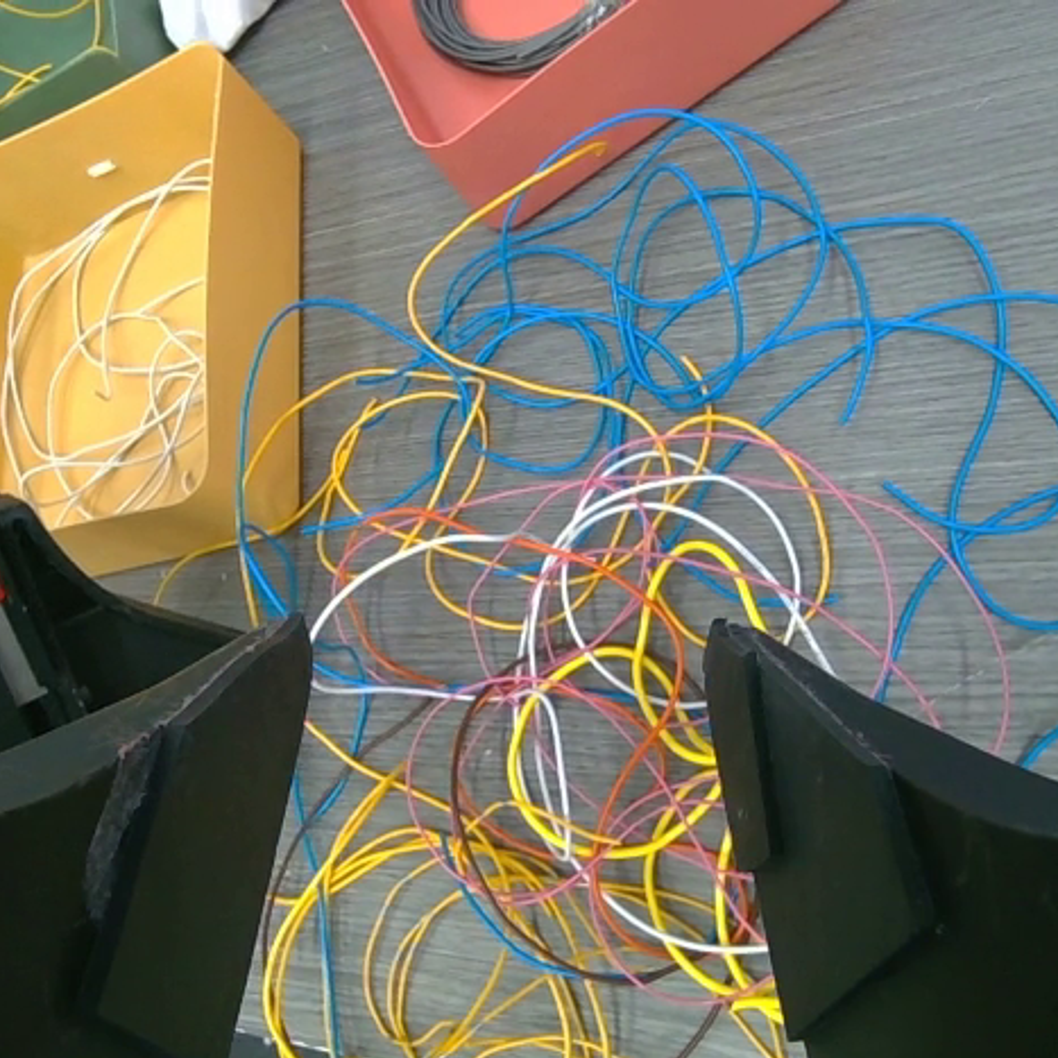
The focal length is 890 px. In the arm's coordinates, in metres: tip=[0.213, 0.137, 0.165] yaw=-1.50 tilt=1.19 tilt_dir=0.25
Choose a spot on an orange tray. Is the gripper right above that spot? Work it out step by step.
Orange tray: pixel (488, 130)
Where the gripper would land: (706, 718)
Error right in the picture ≈ -0.053 m
Error up in the picture ≈ 0.197 m
Picture right, in the arm's axes = (cos(yaw), sin(yaw)) = (cos(-1.50), sin(-1.50)) = (0.071, -0.997)
Picture up, in the arm's axes = (-sin(yaw), cos(yaw)) = (0.997, 0.071)
Move = error right · picture right + error up · picture up = -0.053 · (0.071, -0.997) + 0.197 · (0.997, 0.071) = (0.193, 0.067) m
New position = tip + move = (0.213, 0.137) + (0.193, 0.067) = (0.406, 0.204) m
Distance to move = √(0.193² + 0.067²) = 0.204 m
Lined up (within 0.02 m)? 0.204 ≥ 0.02, so no
